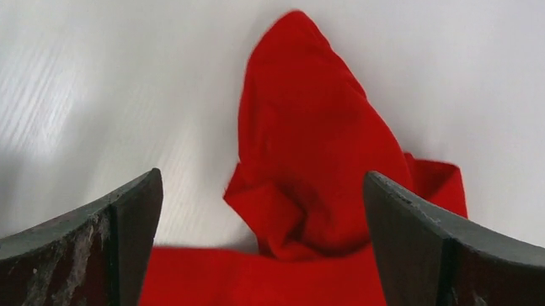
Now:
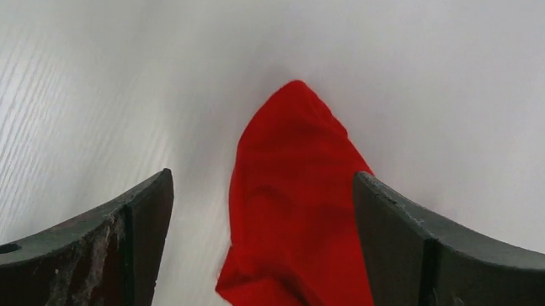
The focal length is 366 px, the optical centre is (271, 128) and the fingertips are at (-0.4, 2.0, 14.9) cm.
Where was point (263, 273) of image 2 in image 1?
[264, 181]
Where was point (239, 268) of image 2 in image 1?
[244, 179]
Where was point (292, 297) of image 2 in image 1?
[290, 201]
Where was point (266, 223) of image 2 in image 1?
[267, 135]
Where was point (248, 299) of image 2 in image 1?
[251, 205]
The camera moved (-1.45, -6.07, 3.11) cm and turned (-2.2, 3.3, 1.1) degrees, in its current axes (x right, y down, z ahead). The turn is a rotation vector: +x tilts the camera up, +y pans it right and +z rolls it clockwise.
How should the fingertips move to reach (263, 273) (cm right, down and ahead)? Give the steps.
Same point in image 1: (264, 181)
Lens distortion: small
Corrected for the turn = (264, 181) rotated by (2.2, -3.3, -1.1) degrees = (244, 167)
Parallax in y = 167 - 273 = -106 px
Pixels from centre = 167 - 128 = 39 px
Depth = (focal length · move down - pixels from centre · move ahead) / parallax = (366 · (-6.07) - 39 · 3.11) / (-106) = (-2221.62 - 121.29) / (-106) = -2342.91 / (-106) = 22.1 cm
Right of the camera = (x - centre x) · depth / focal length = (263 - 271) · 22.1 / 366 = -0.5 cm
Down from the camera = (y - centre y) · depth / focal length = (273 - 128) · 22.1 / 366 = 8.8 cm
Offset = (right, down, depth) - fingertips = (-0.5, 8.8, 22.1) - (-0.4, 2.0, 14.9) = (-0.1, 6.8, 7.2) cm
Between the fingers? no
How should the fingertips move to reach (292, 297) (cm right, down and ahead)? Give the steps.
Same point in image 1: (290, 201)
Lens distortion: small
Corrected for the turn = (290, 201) rotated by (2.2, -3.3, -1.1) degrees = (270, 186)
Parallax in y = 186 - 297 = -111 px
Pixels from centre = 186 - 128 = 58 px
Depth = (focal length · move down - pixels from centre · move ahead) / parallax = (366 · (-6.07) - 58 · 3.11) / (-111) = (-2221.62 - 180.38) / (-111) = -2402 / (-111) = 21.6 cm
Right of the camera = (x - centre x) · depth / focal length = (292 - 271) · 21.6 / 366 = 1.2 cm
Down from the camera = (y - centre y) · depth / focal length = (297 - 128) · 21.6 / 366 = 10.0 cm
Offset = (right, down, depth) - fingertips = (1.2, 10.0, 21.6) - (-0.4, 2.0, 14.9) = (1.6, 8.0, 6.7) cm
Between the fingers? no
